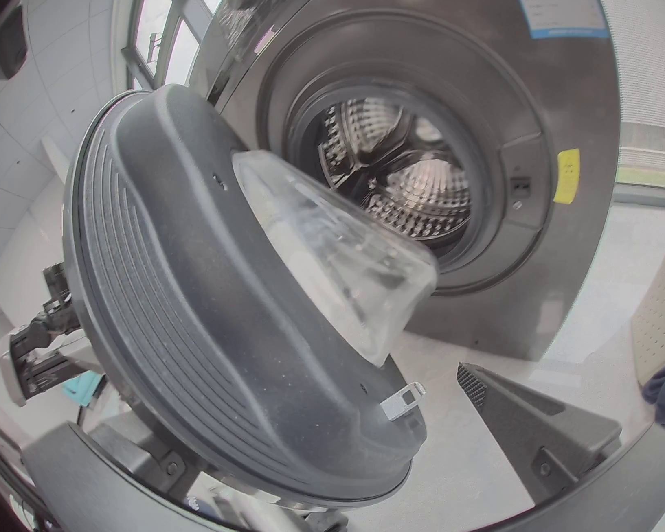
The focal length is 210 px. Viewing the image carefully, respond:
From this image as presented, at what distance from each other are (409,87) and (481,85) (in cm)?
6.7

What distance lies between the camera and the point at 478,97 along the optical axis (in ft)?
0.40

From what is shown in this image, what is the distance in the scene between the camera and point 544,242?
0.17 m

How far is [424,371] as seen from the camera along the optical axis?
507mm

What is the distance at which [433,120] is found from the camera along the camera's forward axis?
0.531 feet

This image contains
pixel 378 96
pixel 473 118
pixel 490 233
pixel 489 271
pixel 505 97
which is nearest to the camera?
pixel 505 97

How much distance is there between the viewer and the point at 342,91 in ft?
0.61

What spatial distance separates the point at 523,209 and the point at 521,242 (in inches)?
1.82

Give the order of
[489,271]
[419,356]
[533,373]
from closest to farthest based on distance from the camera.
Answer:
[489,271], [533,373], [419,356]

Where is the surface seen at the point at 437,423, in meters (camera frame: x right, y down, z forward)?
(0.239, 0.379, 0.398)

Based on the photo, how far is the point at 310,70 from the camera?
0.615ft

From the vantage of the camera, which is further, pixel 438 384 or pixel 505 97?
pixel 438 384

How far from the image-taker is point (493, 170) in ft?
0.55

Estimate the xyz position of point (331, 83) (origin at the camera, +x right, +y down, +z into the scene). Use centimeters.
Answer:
(-0.5, -20.0, 18.7)

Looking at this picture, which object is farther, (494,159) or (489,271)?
(489,271)

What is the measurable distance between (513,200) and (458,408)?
0.48 m

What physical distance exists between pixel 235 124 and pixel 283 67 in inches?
7.32

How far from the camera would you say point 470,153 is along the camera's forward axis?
6.50 inches

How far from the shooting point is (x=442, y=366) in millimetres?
490

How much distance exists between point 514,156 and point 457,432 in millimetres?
546

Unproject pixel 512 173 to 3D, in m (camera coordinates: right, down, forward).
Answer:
(0.176, -0.091, 0.154)

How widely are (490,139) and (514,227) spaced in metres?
0.11

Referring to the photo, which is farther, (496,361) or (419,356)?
(419,356)
